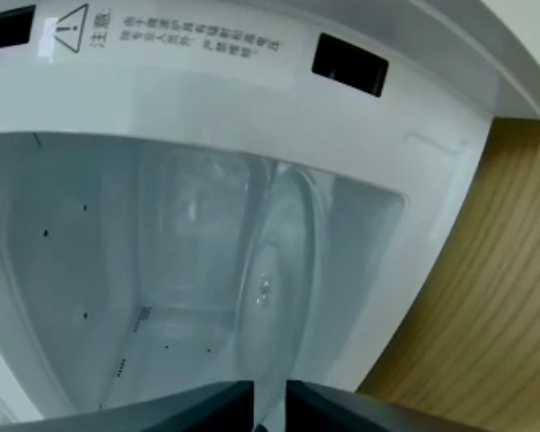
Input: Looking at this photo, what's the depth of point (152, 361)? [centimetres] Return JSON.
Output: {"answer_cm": 28.0}
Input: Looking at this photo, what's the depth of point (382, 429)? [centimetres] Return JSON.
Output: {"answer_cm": 4.8}
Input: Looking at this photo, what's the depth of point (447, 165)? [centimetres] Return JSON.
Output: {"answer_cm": 7.6}
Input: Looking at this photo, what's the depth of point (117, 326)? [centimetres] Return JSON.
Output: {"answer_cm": 27.9}
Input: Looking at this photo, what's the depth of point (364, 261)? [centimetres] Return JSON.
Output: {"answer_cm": 9.6}
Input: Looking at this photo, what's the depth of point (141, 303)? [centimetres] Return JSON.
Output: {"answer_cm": 35.2}
